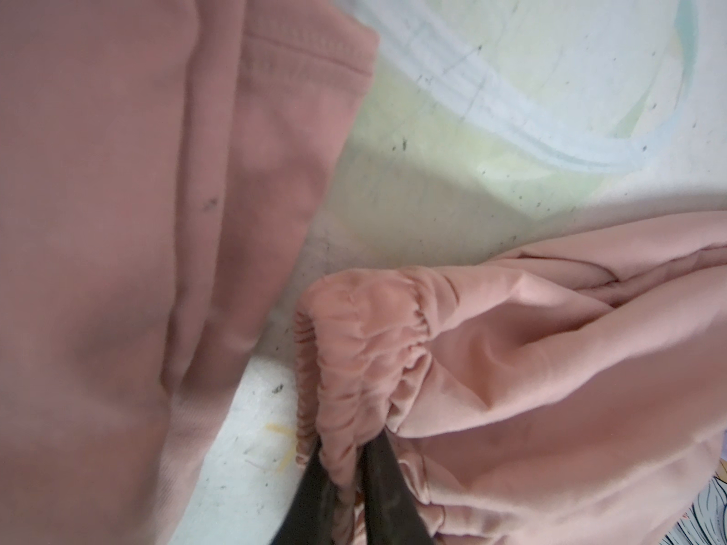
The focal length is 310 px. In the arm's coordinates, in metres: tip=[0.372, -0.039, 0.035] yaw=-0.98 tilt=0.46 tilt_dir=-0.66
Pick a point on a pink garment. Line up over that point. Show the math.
Pink garment: at (632, 309)
Where the gripper would land: (322, 385)
Gap right in the picture ≈ 0.154 m
Gap up in the picture ≈ 0.009 m
Picture right, in the arm's axes = (cos(yaw), sin(yaw)) = (cos(-0.98), sin(-0.98)) = (0.557, -0.830)
Picture up, in the arm's axes = (-sin(yaw), cos(yaw)) = (0.830, 0.557)
Move = gap right × picture right + gap up × picture up = 0.154 × (0.557, -0.830) + 0.009 × (0.830, 0.557) = (0.093, -0.123) m
New position = tip + move = (0.372, -0.039) + (0.093, -0.123) = (0.465, -0.162) m
Distance to move = √(0.093² + (-0.123)²) = 0.154 m
Already lined up (within 0.02 m)? 0.154 ≥ 0.02, so no
